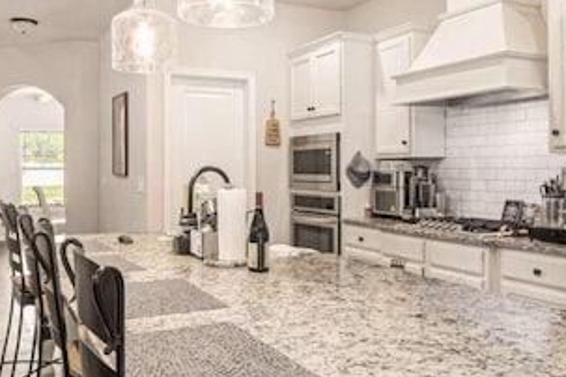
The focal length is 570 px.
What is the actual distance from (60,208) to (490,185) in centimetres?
1002

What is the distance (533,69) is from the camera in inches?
133

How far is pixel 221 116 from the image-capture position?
15.7ft

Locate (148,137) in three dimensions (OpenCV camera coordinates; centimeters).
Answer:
(-107, -40, 449)

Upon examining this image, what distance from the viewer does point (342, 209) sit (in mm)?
4459

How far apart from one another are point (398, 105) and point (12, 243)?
9.07 ft

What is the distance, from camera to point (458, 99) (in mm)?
3867

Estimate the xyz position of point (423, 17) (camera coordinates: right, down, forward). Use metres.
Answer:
(1.05, -1.29, 4.46)

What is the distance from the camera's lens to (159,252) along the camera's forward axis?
2.84 m

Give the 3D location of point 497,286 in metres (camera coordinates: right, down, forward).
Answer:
(1.17, 0.54, 3.23)

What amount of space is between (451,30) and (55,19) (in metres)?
3.87

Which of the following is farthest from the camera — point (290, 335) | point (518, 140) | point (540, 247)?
point (518, 140)

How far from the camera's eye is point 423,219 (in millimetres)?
4168

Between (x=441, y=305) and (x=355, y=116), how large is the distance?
293 cm

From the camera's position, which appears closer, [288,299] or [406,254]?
[288,299]

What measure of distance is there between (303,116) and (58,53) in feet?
12.1

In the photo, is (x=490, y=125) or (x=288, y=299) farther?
(x=490, y=125)

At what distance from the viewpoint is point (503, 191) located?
3.88m

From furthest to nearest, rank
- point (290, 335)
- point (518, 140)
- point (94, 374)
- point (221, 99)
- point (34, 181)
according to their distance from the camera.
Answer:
point (34, 181), point (221, 99), point (518, 140), point (290, 335), point (94, 374)

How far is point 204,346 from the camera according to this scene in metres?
1.31

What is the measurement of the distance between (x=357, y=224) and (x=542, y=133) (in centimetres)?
138

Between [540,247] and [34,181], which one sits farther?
[34,181]

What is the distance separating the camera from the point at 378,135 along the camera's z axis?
179 inches
